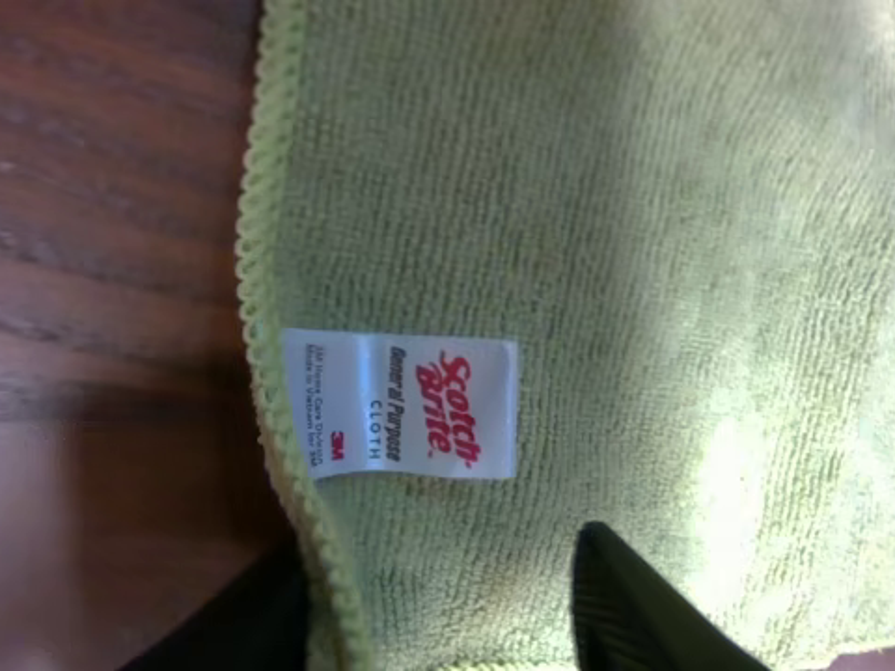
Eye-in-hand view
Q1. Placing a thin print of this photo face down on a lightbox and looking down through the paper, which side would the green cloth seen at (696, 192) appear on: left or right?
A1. Left

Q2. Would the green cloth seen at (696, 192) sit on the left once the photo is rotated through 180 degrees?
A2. Yes

